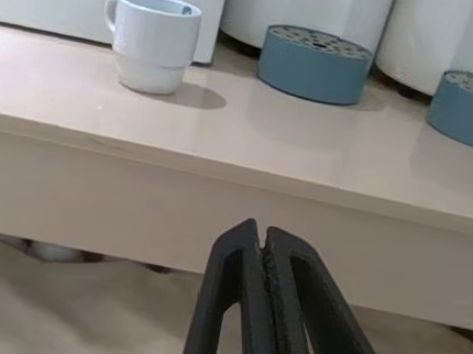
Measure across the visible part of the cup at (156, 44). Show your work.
Physical span ~ 7.3 cm
Opposite edges: (114, 38), (195, 50)
Span in pixels = sqrt((195 - 114)**2 + (50 - 38)**2) = 82 px
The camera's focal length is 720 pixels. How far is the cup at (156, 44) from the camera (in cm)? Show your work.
Depth = focal length * physical span / span in pixels = 720 * 7.3 / 82 = 64.1 cm
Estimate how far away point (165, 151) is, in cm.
54.9
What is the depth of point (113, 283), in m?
0.88
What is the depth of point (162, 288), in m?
0.88
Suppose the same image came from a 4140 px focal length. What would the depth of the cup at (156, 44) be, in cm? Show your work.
Depth = focal length * physical span / span in pixels = 4140 * 7.3 / 82 = 368.6 cm
